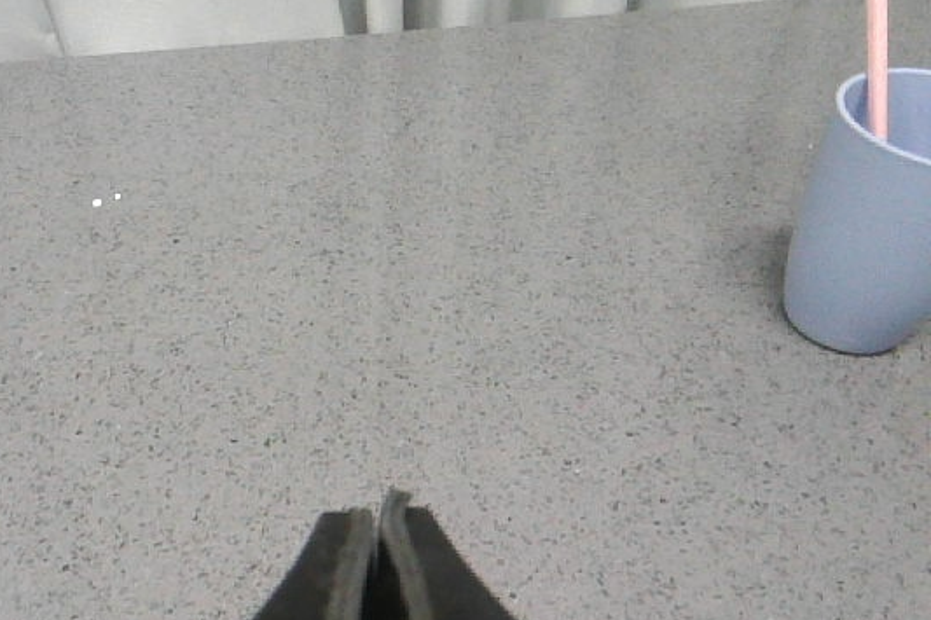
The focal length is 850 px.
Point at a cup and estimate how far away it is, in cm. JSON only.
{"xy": [858, 257], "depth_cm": 35.1}
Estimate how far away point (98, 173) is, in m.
0.494
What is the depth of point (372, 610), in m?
0.109
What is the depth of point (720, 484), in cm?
33.9
